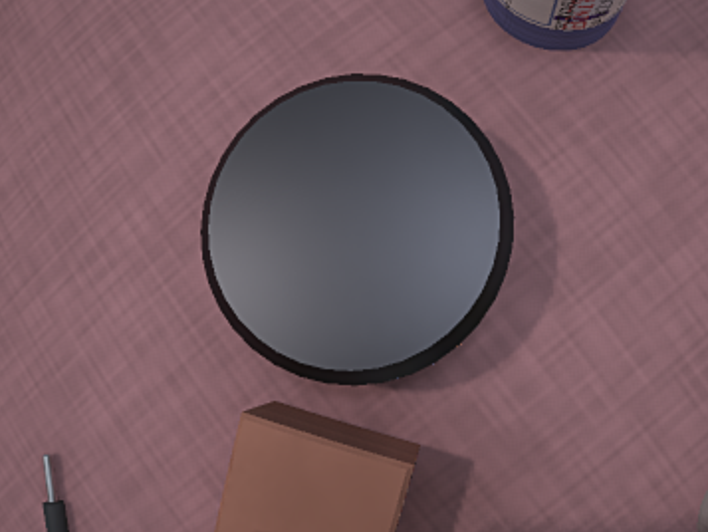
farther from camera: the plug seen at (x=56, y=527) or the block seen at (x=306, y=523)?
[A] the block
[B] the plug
B

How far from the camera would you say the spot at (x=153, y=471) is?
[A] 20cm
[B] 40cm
A

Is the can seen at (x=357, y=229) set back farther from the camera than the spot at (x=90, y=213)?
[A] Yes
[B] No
B

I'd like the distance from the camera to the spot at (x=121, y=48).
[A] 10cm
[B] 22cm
B

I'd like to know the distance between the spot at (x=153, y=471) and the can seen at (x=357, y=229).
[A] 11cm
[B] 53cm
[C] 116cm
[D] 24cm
A

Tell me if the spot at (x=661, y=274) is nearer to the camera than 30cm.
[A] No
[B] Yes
B

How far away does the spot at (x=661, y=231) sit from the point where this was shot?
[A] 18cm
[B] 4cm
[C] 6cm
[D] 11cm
A

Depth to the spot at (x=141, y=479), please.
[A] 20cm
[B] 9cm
A

